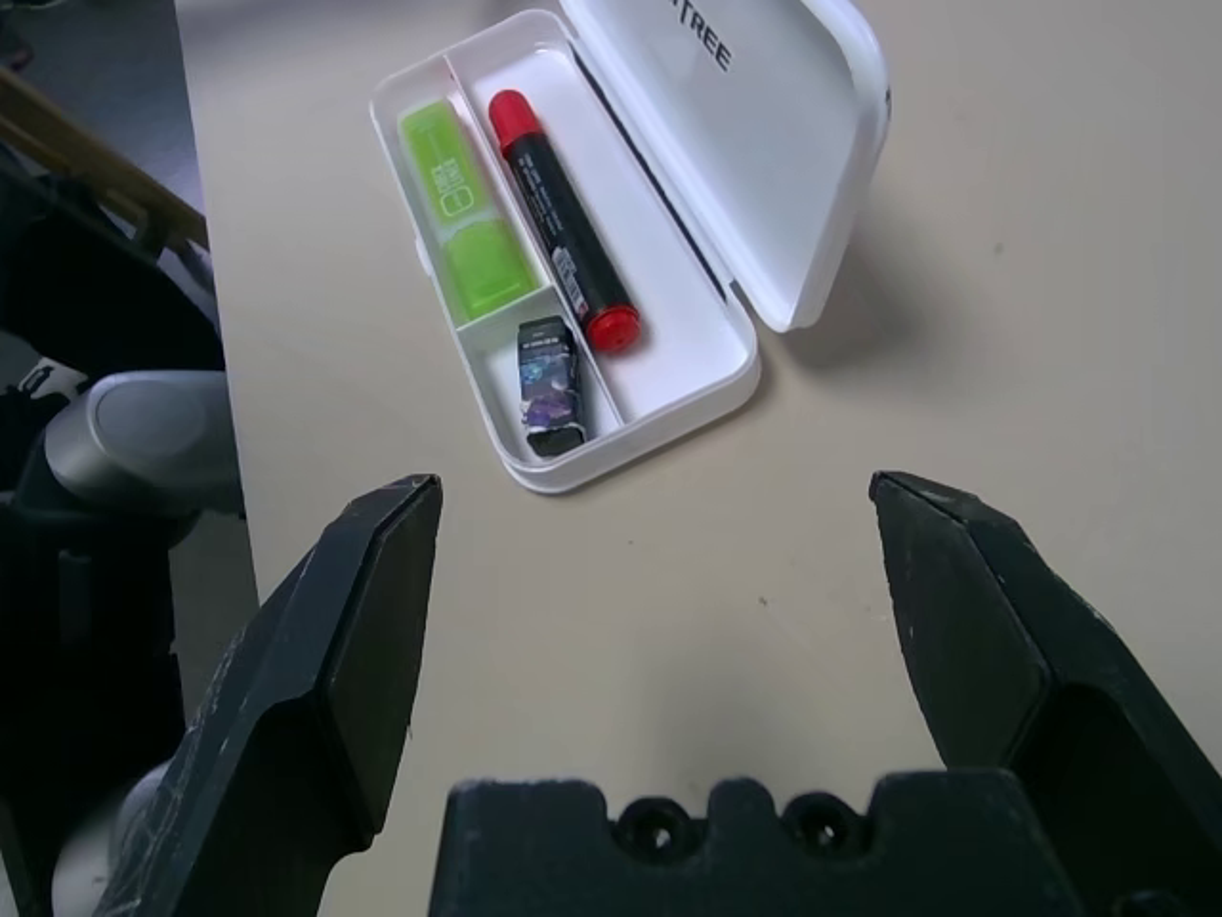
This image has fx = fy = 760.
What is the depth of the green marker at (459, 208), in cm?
27.4
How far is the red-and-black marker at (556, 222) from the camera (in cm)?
25.8
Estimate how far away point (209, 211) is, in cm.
32.0
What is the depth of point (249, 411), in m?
0.270
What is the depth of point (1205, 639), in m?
0.178
